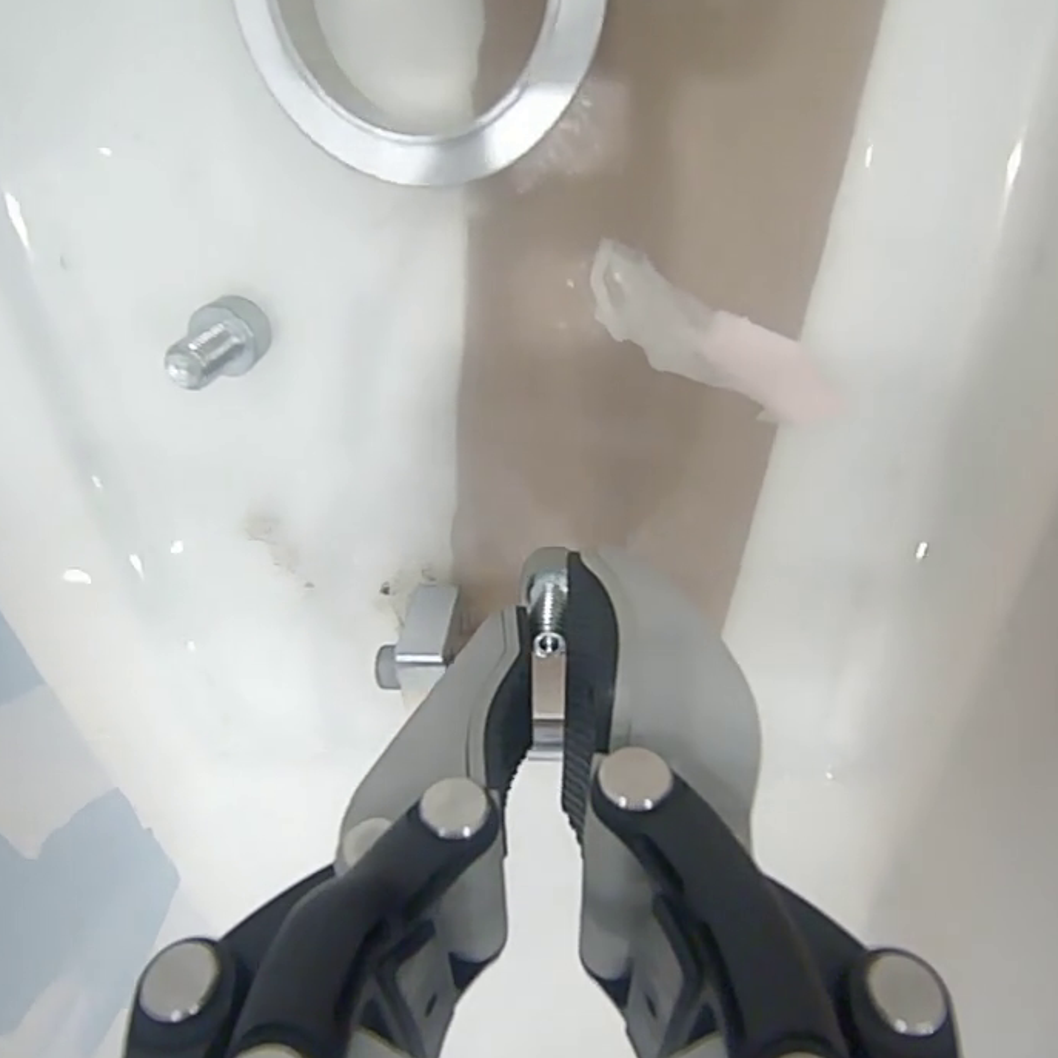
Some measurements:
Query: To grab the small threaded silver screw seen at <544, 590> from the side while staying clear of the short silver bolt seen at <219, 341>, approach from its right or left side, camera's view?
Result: right
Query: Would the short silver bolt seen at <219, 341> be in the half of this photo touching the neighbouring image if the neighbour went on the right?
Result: no
